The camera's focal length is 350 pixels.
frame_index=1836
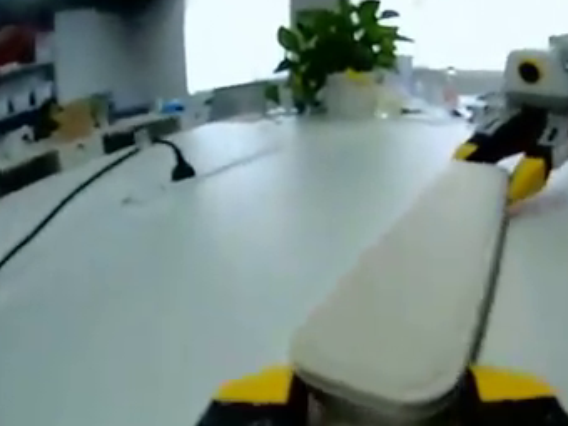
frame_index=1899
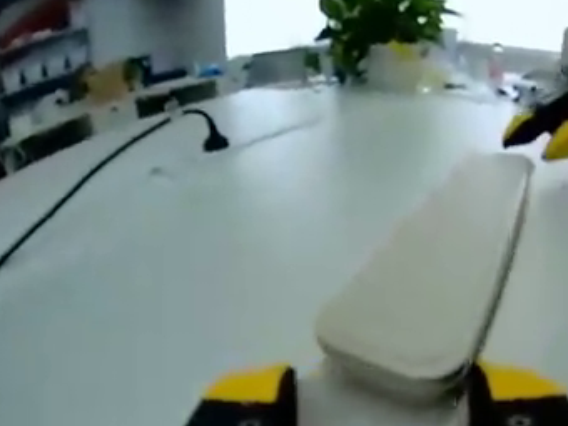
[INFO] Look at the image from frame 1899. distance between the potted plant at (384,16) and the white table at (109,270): 90.0 cm
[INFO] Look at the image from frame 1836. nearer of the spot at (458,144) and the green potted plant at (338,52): the spot at (458,144)
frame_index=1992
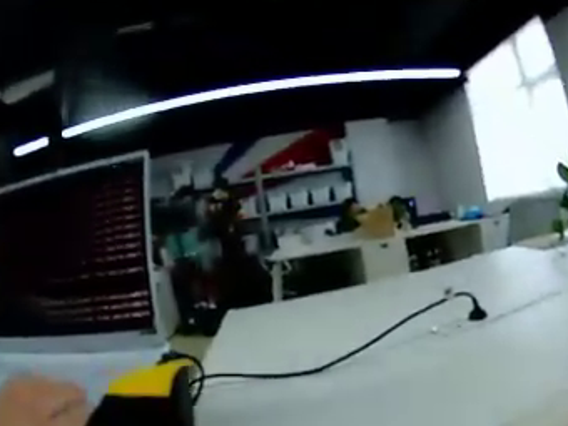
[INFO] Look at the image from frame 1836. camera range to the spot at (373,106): 89.3 cm
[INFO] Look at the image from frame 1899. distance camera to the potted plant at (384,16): 81.3 cm
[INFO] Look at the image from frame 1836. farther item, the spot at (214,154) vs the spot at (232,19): the spot at (232,19)
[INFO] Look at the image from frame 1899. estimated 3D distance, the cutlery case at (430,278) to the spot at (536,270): 8.2 cm
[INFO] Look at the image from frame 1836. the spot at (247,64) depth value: 322.9 cm
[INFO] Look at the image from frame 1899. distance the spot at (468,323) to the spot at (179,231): 21.5 cm
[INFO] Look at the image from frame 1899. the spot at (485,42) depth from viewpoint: 190.1 cm
